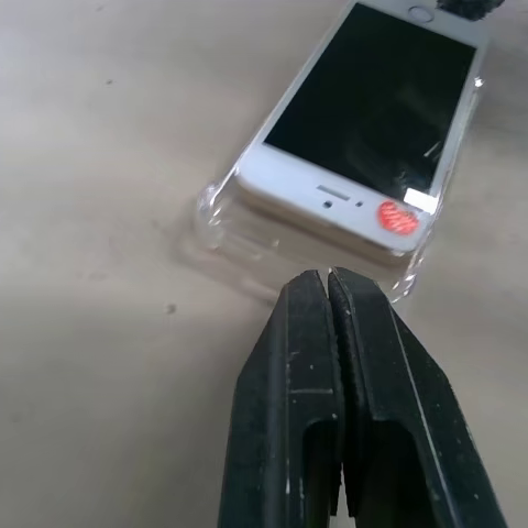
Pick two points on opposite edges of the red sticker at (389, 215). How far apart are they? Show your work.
Actual size ≈ 1.1 cm
Edge pixels: (377, 208), (414, 230)
Size in the image = √((414 − 377)² + (230 − 208)²) = 43 px
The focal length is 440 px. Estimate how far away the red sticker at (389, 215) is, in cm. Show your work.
Distance = focal length × actual size / size in the image = 440 × 1.1 / 43 = 11.3 cm
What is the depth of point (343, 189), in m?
0.118
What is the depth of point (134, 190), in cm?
11.5
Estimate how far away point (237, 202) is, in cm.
11.8
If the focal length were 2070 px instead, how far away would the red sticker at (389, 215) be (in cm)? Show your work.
Distance = focal length × actual size / size in the image = 2070 × 1.1 / 43 = 53.0 cm
